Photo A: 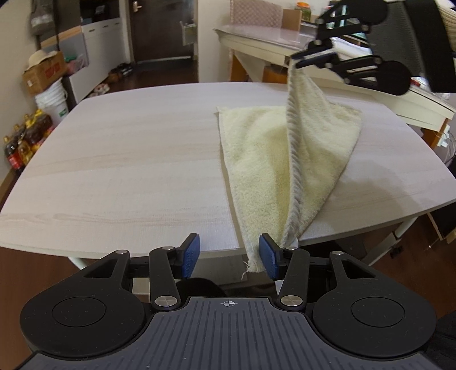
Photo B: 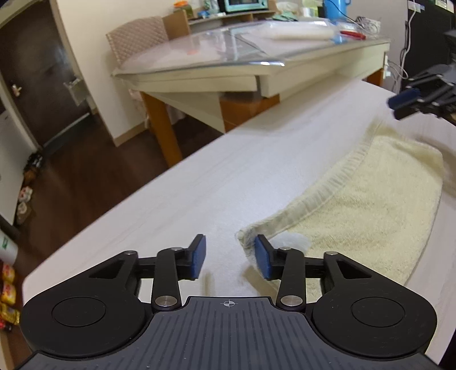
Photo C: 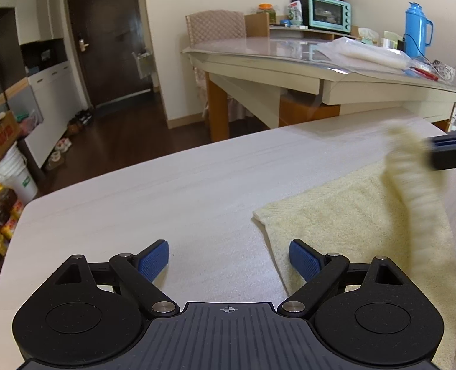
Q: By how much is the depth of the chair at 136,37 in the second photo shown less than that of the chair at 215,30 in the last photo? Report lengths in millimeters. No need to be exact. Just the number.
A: 166
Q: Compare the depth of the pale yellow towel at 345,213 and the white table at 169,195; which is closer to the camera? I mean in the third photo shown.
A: pale yellow towel
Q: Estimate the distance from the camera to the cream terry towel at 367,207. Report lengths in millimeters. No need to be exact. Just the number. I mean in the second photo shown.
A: 187
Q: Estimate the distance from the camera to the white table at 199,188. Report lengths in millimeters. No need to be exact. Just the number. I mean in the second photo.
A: 251
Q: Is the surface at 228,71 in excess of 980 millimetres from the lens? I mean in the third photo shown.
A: no
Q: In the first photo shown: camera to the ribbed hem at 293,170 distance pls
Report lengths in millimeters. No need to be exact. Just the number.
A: 206
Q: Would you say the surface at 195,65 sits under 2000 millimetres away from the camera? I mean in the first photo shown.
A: no
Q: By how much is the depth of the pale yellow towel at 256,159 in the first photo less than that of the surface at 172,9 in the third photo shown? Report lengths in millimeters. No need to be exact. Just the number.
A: 920
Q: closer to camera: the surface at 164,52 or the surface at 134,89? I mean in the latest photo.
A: surface at 164,52
